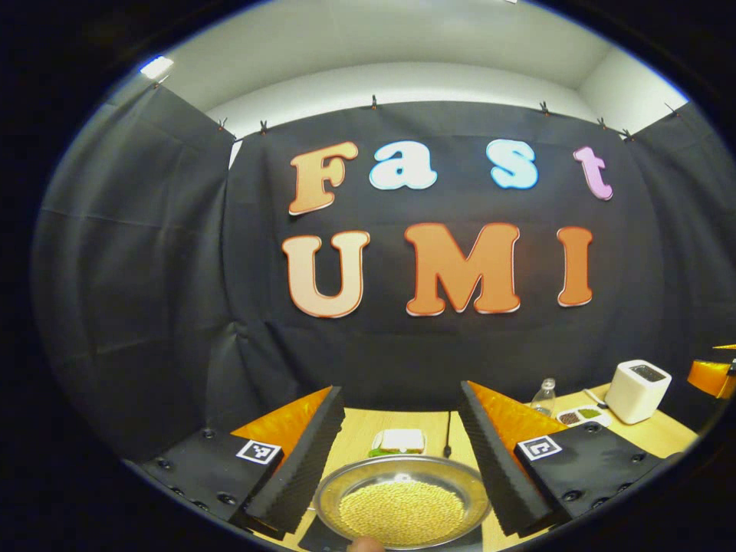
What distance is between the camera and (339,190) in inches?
29.92

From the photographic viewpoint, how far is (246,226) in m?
0.871

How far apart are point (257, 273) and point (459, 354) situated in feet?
2.525

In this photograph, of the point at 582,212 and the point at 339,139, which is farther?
the point at 339,139

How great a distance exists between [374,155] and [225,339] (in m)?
0.941

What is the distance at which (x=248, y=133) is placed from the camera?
0.944m

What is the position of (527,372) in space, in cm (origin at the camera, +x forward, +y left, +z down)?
(57.1, -47.2, 33.6)

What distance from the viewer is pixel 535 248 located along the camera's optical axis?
0.580m

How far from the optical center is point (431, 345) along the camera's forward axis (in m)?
0.647

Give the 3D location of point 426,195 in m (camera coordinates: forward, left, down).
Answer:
(0.682, -0.171, -0.273)

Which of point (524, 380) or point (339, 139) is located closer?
point (524, 380)

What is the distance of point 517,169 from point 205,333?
4.086 ft

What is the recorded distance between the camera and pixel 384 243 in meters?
0.704

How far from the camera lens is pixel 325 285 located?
75.9 cm

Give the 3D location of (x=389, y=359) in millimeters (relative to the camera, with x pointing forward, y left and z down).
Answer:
(680, -58, 277)

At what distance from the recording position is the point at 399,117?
0.731m

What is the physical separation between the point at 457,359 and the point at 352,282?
1.311ft

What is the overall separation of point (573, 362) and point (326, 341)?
0.811 meters

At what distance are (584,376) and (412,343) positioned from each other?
62.5cm

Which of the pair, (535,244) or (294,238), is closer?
(535,244)

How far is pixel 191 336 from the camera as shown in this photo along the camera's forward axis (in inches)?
26.30
